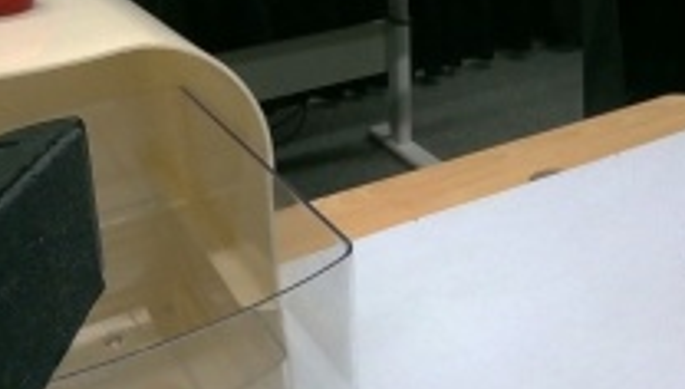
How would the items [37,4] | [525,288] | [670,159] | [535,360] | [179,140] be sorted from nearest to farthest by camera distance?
[37,4], [179,140], [535,360], [525,288], [670,159]

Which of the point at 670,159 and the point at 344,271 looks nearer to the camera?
the point at 344,271

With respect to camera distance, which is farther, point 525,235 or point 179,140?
point 525,235

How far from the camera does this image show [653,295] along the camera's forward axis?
1.414ft

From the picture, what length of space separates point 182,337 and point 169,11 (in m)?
2.118

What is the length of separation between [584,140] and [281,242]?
0.494 m

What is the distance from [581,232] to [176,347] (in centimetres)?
38.9

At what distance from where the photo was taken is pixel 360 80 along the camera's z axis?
97.94 inches

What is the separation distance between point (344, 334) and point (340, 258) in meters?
0.024

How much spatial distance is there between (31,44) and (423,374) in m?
0.260

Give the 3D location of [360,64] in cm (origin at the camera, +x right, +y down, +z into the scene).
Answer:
(5.1, -36.7, 201.5)

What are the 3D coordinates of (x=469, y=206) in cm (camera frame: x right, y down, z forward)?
(9.5, 0.9, 53.8)

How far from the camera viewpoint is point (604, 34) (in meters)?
1.540

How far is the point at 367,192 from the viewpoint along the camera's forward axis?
59.5 centimetres

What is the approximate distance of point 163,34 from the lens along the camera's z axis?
22.7 cm

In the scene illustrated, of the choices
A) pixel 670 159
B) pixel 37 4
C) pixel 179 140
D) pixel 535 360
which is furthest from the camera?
pixel 670 159

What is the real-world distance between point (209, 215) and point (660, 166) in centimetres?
41.7

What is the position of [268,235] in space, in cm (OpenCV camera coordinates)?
(-2.5, 1.4, 24.6)

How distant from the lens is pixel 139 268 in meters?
0.365

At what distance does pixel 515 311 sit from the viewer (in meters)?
0.425

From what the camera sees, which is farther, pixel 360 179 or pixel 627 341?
pixel 360 179

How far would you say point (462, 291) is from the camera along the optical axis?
1.462 feet

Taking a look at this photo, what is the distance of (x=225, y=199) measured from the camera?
0.282 meters
